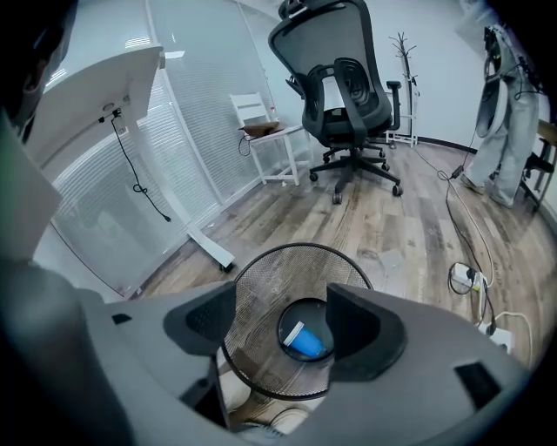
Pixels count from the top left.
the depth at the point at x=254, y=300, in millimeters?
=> Around 445 mm.
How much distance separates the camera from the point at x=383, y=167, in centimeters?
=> Around 86.4 cm.
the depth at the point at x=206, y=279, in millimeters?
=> Around 569 mm.
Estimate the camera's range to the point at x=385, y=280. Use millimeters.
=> Around 342 mm.
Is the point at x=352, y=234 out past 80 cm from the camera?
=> No.
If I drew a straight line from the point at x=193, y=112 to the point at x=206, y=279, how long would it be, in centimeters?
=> Around 111.9 cm.
